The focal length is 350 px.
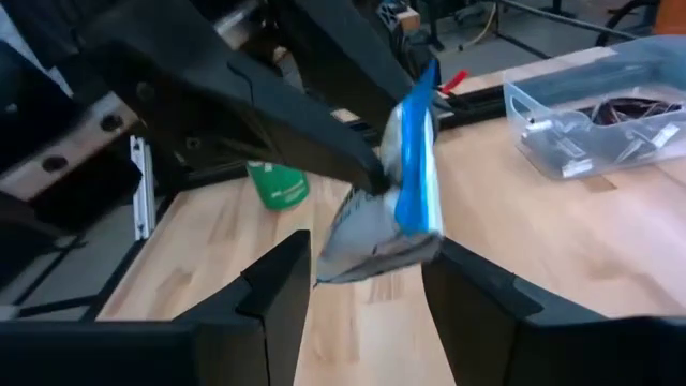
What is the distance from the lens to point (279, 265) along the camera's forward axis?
0.080 metres

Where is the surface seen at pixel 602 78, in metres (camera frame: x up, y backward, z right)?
(0.153, -0.473, 0.358)

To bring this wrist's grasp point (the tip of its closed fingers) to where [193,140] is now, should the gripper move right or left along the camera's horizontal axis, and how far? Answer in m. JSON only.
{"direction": "left", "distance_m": 0.059}

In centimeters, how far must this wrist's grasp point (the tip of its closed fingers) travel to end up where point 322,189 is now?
35.5

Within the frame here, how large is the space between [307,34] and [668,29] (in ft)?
10.159

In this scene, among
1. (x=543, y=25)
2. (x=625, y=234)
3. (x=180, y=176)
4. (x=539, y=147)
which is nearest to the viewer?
(x=625, y=234)

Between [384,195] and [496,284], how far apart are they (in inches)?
1.22

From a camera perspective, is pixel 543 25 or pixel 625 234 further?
pixel 543 25

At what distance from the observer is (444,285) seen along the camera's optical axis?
8.9cm

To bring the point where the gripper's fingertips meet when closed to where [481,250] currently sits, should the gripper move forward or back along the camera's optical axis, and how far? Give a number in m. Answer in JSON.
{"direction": "forward", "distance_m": 0.200}

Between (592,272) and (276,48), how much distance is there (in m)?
0.278

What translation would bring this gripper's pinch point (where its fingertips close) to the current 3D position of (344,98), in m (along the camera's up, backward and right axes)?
(0.049, -0.004, -0.010)

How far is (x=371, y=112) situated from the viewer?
0.103 m

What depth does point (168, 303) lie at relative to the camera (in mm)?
350

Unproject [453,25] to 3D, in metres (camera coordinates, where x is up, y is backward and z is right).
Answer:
(1.824, -3.825, 1.241)

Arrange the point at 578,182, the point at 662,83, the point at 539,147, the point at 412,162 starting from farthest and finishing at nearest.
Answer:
1. the point at 662,83
2. the point at 539,147
3. the point at 578,182
4. the point at 412,162

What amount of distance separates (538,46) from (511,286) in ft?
11.544

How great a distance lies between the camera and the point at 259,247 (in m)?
0.391

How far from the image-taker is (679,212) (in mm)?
290

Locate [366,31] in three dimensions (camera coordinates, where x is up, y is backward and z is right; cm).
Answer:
(4.4, -9.6, 0.7)

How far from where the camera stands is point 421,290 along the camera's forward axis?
291 millimetres

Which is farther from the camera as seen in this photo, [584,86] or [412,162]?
[584,86]

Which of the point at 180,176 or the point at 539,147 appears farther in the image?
the point at 180,176

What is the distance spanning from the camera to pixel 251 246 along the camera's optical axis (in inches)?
15.63

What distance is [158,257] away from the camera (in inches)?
16.61

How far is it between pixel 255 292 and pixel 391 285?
251 millimetres

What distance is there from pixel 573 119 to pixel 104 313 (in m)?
0.520
